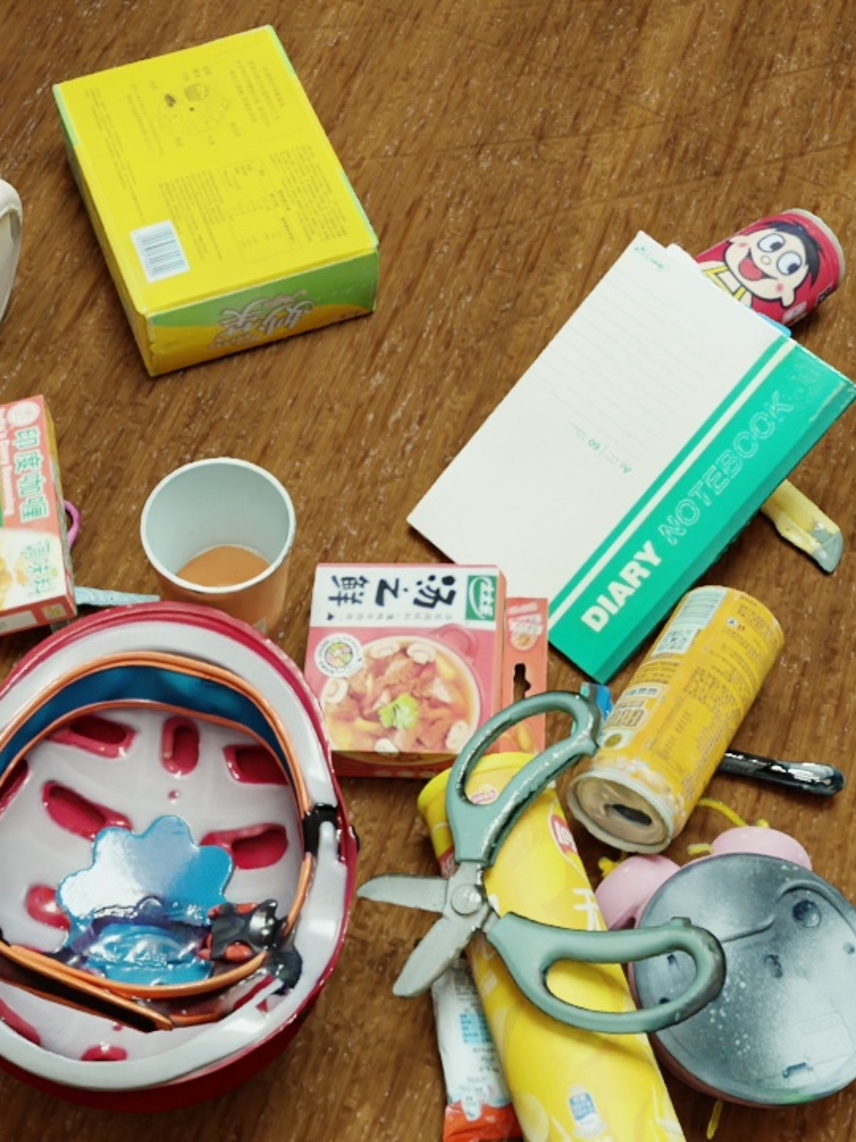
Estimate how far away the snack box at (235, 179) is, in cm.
94.8
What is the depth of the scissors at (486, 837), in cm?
66.4
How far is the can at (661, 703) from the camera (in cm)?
74.5
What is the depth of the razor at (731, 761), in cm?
77.8
